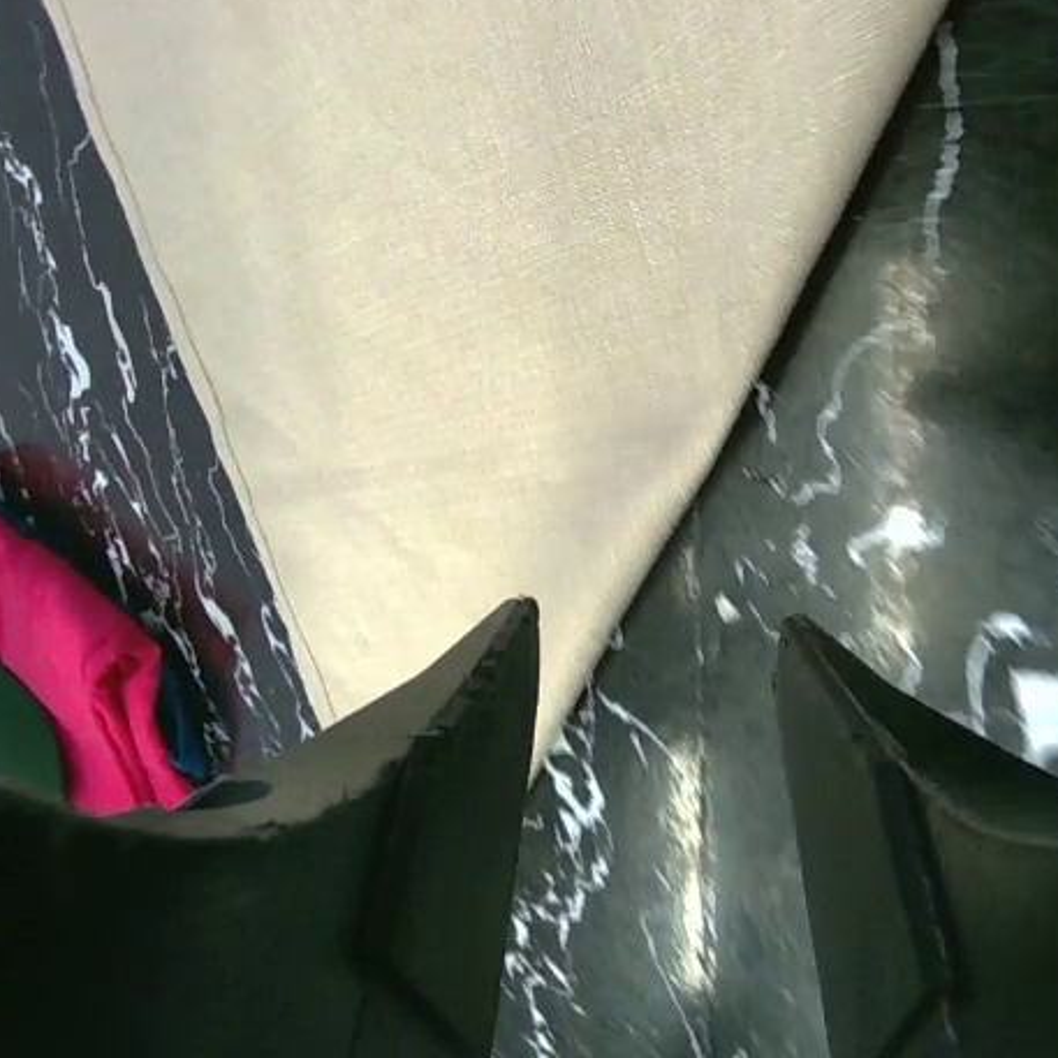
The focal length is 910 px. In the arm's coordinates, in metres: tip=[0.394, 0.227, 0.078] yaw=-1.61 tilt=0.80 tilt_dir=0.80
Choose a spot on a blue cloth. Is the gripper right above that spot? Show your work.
Blue cloth: at (177, 688)
Where the gripper would land: (850, 503)
Gap right in the image ≈ -0.368 m
Gap up in the image ≈ -0.184 m
Image right, in the arm's axes = (cos(yaw), sin(yaw)) = (cos(-1.61), sin(-1.61)) = (-0.039, -0.999)
Image up, in the arm's axes = (-sin(yaw), cos(yaw)) = (0.999, -0.039)
Move = gap right * image right + gap up * image up = -0.368 * (-0.039, -0.999) + (-0.184) * (0.999, -0.039) = (-0.169, 0.375) m
Target = tip + move = (0.394, 0.227) + (-0.169, 0.375) = (0.225, 0.602) m
Length of the move = sqrt((-0.169)^2 + 0.375^2) = 0.411 m
Lined up (within 0.02 m)? 0.411 >= 0.02, so no
